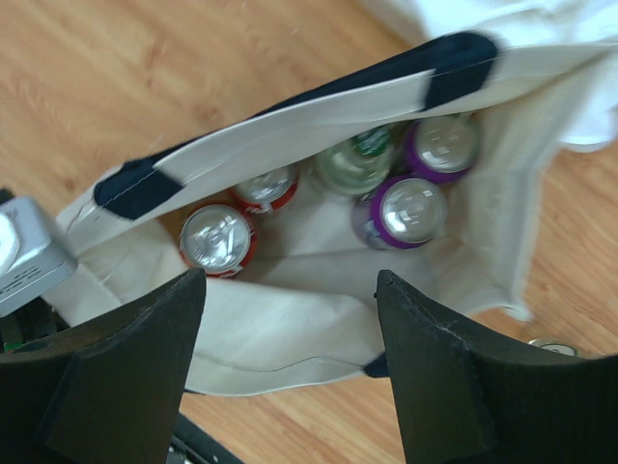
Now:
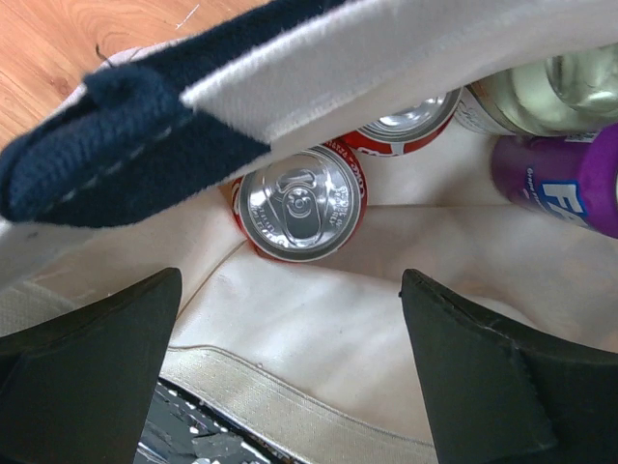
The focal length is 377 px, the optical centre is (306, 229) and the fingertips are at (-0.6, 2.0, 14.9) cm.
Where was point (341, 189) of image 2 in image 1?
[239, 231]
